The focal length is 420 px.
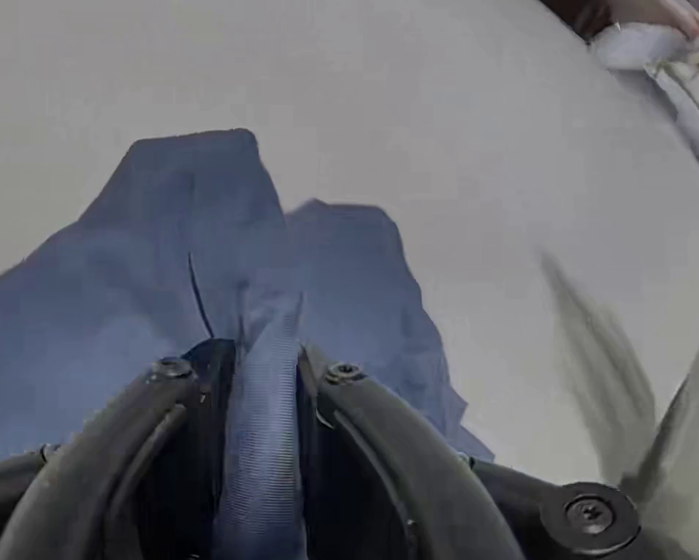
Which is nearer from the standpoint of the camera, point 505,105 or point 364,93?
point 364,93

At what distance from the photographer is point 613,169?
0.436m

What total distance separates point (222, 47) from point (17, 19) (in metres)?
0.206

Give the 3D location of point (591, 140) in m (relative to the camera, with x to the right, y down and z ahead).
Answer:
(0.308, -0.150, 0.447)

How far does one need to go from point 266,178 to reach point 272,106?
0.078 meters

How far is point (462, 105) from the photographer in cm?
37.5

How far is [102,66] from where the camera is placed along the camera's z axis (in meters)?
0.251

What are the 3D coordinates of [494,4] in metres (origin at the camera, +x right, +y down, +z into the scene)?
(0.260, -0.424, 0.552)

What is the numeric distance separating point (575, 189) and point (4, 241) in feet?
1.558

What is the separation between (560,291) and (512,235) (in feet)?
0.197

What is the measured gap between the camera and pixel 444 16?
46.2 centimetres

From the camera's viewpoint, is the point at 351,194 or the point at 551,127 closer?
the point at 351,194

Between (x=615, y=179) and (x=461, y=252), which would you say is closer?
(x=461, y=252)

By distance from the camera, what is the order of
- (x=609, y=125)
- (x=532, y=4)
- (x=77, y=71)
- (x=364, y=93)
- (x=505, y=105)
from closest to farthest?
(x=77, y=71), (x=364, y=93), (x=505, y=105), (x=609, y=125), (x=532, y=4)

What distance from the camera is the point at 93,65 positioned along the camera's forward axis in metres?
0.248

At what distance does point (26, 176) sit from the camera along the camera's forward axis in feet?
0.650

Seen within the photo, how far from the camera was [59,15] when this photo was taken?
25.4 centimetres

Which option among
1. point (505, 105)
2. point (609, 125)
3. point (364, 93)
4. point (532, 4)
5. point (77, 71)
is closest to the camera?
point (77, 71)

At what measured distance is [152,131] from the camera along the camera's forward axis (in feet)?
0.797

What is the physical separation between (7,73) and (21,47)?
3.7cm

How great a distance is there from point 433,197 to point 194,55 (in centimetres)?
22.5

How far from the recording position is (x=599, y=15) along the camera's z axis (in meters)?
1.273

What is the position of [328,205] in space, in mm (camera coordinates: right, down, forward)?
(-13, -48, 263)
